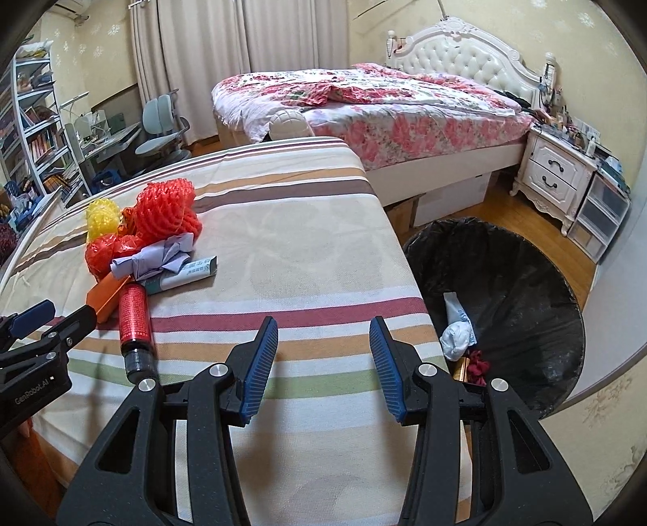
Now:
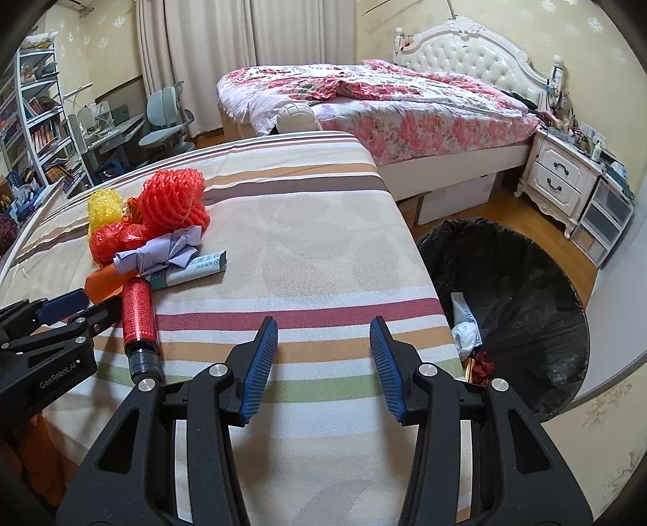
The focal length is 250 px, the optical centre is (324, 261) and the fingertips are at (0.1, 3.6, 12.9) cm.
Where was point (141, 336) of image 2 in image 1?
[137, 337]
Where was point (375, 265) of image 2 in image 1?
[359, 266]
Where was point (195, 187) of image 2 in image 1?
[186, 197]
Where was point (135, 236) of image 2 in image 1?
[129, 247]
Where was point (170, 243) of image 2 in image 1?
[164, 250]
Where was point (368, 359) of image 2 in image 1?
[352, 357]
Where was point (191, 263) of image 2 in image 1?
[183, 268]
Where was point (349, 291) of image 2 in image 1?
[333, 292]
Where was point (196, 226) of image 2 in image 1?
[189, 233]
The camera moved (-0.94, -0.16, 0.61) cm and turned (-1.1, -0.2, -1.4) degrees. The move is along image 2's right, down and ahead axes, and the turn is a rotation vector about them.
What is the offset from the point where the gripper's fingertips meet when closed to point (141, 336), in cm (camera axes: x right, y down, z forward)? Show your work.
Match in image 1: (137, 337)
Lens distortion: too large to triangulate
Estimated depth ≈ 10.3 cm
Right of the camera ≈ -9.8 cm
Down from the camera ≈ 4.0 cm
Offset = (right, down, depth) - fingertips = (-9.8, 4.0, 10.3) - (0.1, 3.6, 12.9) = (-9.9, 0.4, -2.6) cm
Between the fingers? no
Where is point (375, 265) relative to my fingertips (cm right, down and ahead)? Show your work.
Match in image 1: (359, 266)
Lens distortion: small
Without the rotation = (359, 266) rotated by (1.1, 0.2, 1.4) degrees = (360, 262)
Shift in x = 360 - 375 = -15 px
Pixels from centre = 360 - 324 = 36 px
Depth = (focal length * move right - pixels from centre * move ahead) / shift = (250 * (-0.94) - 36 * 0.61) / (-15) = (-235 - 21.96) / (-15) = -256.96 / (-15) = 17.1 cm
Right of the camera = (x - centre x) * depth / focal length = (375 - 324) * 17.1 / 250 = 3.5 cm
Down from the camera = (y - centre y) * depth / focal length = (265 - 261) * 17.1 / 250 = 0.3 cm
Offset = (right, down, depth) - fingertips = (3.5, 0.3, 17.1) - (0.1, 3.6, 12.9) = (3.4, -3.3, 4.2) cm
Between the fingers? no
